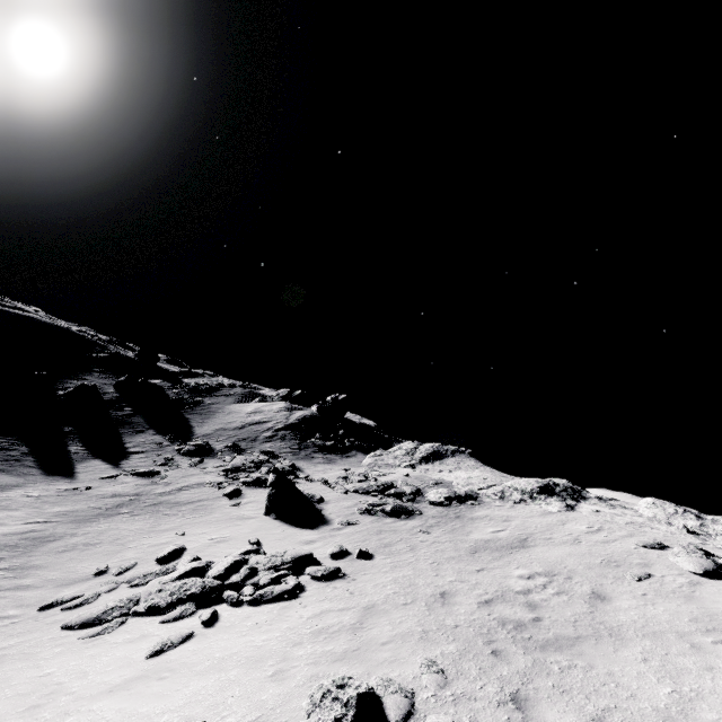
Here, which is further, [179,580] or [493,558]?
[493,558]

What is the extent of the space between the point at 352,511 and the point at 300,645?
429 inches

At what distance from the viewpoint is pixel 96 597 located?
1153cm

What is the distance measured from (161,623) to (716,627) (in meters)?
13.6

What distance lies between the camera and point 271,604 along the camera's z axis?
10133 millimetres

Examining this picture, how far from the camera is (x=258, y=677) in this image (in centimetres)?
698

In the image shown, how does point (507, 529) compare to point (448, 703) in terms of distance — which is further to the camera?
point (507, 529)

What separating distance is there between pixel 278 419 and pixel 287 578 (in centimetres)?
2818

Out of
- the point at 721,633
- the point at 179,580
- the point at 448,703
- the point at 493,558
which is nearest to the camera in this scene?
the point at 448,703

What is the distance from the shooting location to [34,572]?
13211mm

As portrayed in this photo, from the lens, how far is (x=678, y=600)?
9641mm

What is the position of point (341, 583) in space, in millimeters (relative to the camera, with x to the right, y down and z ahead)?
(-605, 6823, 11055)

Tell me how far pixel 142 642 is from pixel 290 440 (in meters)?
25.5

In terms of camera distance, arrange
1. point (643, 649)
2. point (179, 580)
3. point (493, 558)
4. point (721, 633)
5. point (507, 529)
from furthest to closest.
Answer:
point (507, 529) → point (493, 558) → point (179, 580) → point (721, 633) → point (643, 649)

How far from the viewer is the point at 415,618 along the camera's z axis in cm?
870

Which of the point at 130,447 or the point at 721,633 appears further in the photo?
the point at 130,447

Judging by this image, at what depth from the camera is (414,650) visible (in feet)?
24.4

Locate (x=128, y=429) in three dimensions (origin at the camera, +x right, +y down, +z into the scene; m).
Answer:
(-21.72, 6.36, 33.66)

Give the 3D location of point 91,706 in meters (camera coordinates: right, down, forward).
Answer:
(-4.91, 6.30, 6.58)

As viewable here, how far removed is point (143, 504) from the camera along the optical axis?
20828 mm

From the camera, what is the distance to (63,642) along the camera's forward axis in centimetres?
909

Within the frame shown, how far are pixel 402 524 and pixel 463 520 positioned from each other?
301cm

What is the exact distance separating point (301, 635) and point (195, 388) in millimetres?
44587
